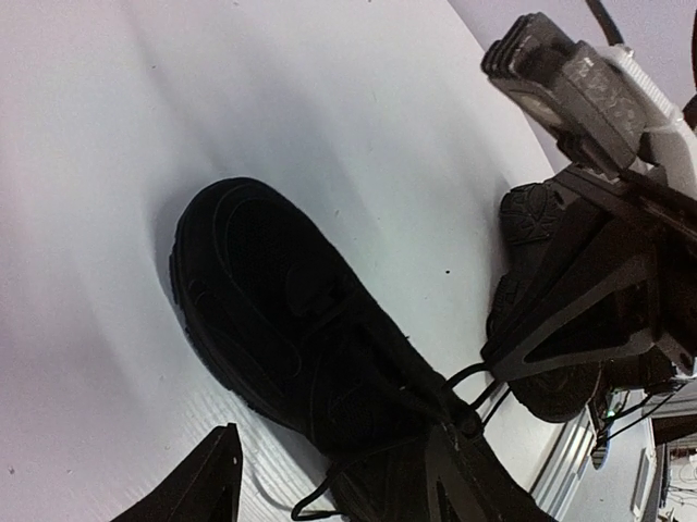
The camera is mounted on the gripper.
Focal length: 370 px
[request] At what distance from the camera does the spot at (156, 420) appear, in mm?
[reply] about 176 millimeters
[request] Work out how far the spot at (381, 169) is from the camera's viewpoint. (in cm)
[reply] about 32.4 centimeters
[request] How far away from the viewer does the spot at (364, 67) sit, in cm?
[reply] about 35.6 centimeters
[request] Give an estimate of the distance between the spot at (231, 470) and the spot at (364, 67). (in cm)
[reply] about 37.5 centimeters
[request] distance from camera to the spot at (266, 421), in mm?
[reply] about 210 millimeters
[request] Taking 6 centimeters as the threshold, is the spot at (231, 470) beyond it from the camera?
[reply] yep
